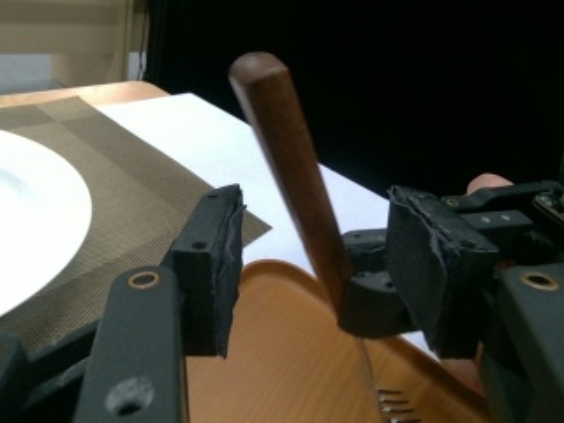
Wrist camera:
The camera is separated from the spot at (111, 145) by 0.393 m.
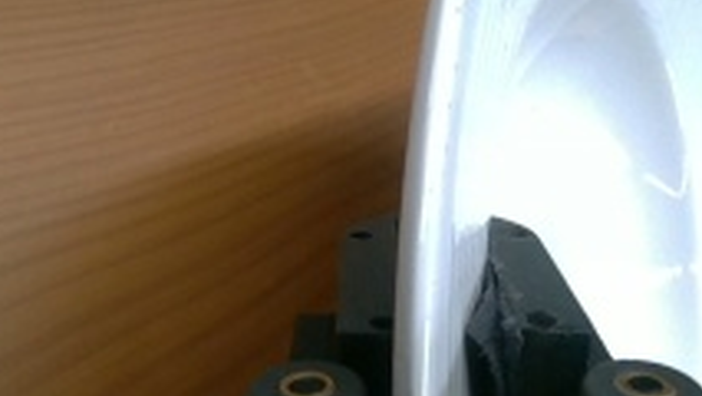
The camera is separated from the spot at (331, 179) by 0.167 m.
